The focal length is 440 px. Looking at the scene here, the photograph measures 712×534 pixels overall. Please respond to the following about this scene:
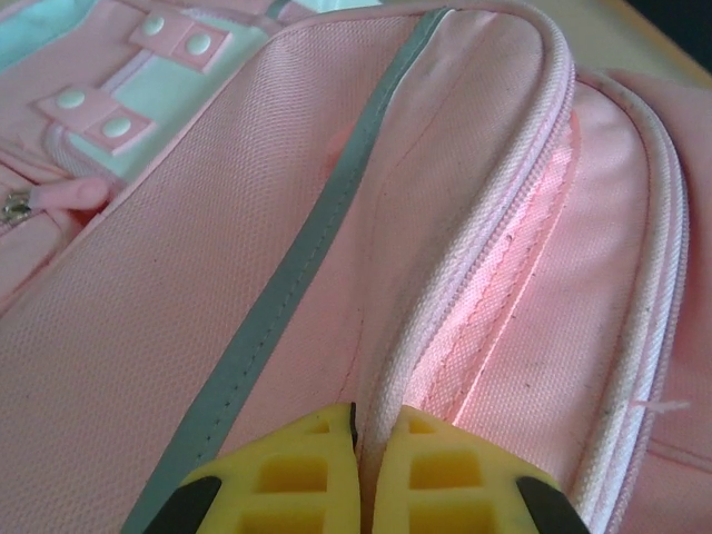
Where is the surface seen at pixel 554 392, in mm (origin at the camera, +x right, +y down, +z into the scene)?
(50, 31, 110)

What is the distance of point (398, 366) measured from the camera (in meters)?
0.079

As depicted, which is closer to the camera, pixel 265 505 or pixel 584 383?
pixel 265 505

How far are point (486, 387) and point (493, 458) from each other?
41 mm

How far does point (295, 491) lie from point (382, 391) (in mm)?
22

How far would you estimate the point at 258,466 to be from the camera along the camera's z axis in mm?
67

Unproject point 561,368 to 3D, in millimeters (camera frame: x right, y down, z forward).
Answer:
(53, 26, 113)

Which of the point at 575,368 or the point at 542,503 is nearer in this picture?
the point at 542,503

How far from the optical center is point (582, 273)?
0.126 m

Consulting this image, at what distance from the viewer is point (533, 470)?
6.5 centimetres

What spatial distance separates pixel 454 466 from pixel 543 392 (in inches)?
2.01

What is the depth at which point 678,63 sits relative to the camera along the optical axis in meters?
0.389

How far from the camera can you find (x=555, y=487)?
6.2 cm

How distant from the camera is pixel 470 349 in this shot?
10.2cm

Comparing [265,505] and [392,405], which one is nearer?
[265,505]

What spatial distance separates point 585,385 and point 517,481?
0.199 ft

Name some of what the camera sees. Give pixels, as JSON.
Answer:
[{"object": "grey strip", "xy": [292, 278]}]

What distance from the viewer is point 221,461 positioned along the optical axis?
2.66 inches
